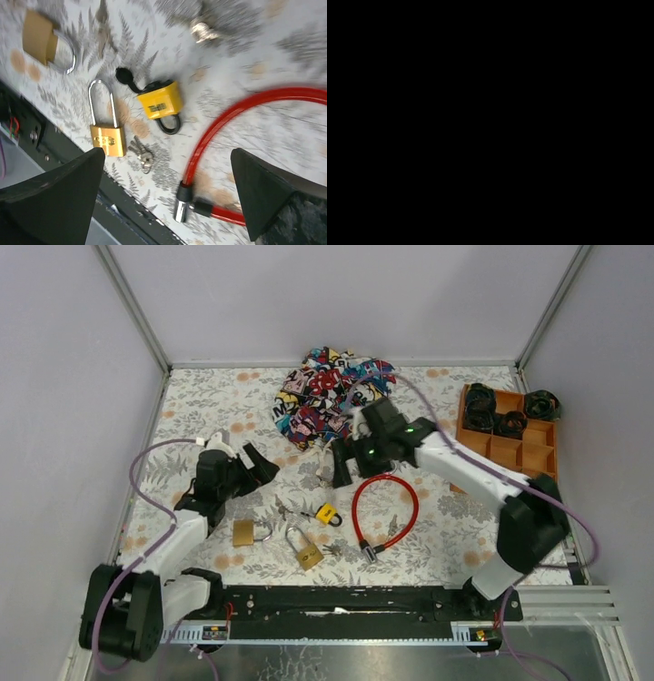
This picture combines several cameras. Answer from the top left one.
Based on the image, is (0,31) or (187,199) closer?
(187,199)

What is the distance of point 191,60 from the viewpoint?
0.820ft

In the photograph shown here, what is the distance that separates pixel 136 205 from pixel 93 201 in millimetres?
255

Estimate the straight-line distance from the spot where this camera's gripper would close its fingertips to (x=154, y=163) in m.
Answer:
0.178

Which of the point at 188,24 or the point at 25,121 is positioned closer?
the point at 188,24

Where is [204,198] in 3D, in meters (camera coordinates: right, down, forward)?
(0.057, 0.105, 0.302)

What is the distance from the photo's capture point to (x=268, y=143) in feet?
0.791

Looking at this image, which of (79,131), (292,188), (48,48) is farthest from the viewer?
(79,131)

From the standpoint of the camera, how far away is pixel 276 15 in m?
0.201

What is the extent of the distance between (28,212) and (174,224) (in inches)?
12.20

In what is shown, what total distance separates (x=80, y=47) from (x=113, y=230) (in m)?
0.327

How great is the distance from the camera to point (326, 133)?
21.3 cm

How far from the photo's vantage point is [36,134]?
414 mm

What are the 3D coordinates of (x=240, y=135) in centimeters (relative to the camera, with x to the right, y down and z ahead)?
(8.9, 1.4, 25.2)

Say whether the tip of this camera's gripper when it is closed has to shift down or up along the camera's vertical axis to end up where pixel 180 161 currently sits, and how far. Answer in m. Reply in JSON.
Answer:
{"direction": "down", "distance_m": 0.033}

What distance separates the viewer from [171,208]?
0.335 m

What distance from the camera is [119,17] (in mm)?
272

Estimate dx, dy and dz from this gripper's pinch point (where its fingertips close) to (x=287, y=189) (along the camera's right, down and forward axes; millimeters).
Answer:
(42, 4, -71)

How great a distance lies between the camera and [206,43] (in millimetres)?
237

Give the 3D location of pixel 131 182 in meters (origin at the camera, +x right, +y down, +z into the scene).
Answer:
(-0.052, 0.098, 0.357)

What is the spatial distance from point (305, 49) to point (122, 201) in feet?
1.116

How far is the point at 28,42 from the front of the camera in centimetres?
33.2

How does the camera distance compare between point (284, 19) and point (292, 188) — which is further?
point (284, 19)

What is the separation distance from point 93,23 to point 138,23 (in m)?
0.069

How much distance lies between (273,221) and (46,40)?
0.351 meters

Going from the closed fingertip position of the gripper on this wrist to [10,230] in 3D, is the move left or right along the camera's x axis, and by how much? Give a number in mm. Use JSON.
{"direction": "left", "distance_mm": 47}

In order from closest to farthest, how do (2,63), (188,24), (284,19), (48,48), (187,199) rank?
(284,19)
(188,24)
(187,199)
(48,48)
(2,63)
